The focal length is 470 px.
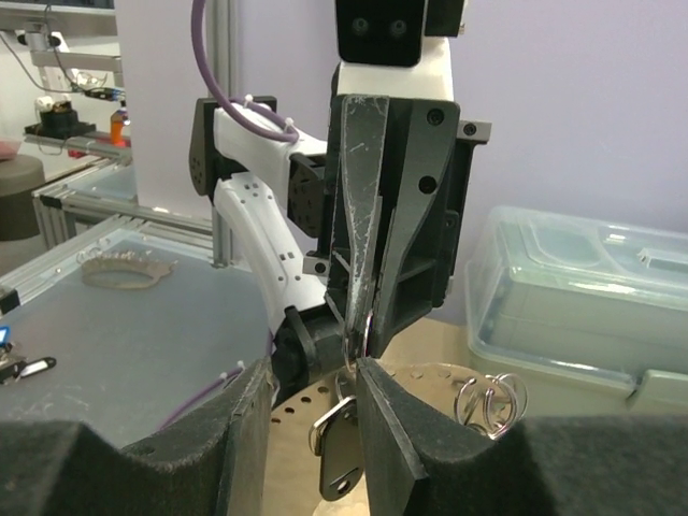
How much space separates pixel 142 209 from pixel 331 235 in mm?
918

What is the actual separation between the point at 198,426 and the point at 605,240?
0.587 metres

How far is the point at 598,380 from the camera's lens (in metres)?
0.494

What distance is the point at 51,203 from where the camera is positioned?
3.622ft

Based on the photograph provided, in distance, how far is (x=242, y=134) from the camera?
0.474 m

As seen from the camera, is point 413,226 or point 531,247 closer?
point 413,226

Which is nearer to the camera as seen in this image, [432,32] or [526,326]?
[432,32]

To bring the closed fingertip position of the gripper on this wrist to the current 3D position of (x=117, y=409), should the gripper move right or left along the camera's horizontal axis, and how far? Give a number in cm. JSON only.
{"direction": "left", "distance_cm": 25.0}

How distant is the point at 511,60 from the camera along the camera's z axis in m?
0.586

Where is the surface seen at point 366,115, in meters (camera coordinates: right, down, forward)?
(0.010, -0.065, 0.214)

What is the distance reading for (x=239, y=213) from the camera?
20.85 inches

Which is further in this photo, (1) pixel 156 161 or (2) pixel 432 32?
(1) pixel 156 161

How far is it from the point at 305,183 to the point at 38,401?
41.8 centimetres

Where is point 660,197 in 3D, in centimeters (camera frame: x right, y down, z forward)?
(40.3, -7.7, 61.2)

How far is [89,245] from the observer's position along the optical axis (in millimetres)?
823

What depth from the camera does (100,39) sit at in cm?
114.2

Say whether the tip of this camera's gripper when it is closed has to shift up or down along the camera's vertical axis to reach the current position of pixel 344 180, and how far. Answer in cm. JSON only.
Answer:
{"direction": "up", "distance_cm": 6.3}

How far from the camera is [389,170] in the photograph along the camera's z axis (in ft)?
0.703

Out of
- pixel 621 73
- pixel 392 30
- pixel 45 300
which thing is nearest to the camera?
pixel 392 30

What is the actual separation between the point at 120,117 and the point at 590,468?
1.526 m

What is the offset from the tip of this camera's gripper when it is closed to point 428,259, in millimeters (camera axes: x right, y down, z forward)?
(50, -27, 79)

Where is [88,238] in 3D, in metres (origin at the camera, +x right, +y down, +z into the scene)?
(-0.476, -0.037, 0.844)

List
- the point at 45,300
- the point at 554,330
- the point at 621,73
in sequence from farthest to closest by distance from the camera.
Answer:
the point at 45,300 → the point at 621,73 → the point at 554,330

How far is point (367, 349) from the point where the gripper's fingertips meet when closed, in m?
0.031

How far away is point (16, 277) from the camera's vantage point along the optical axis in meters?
0.705

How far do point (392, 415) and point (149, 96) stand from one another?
3.225 ft

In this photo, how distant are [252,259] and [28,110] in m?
2.723
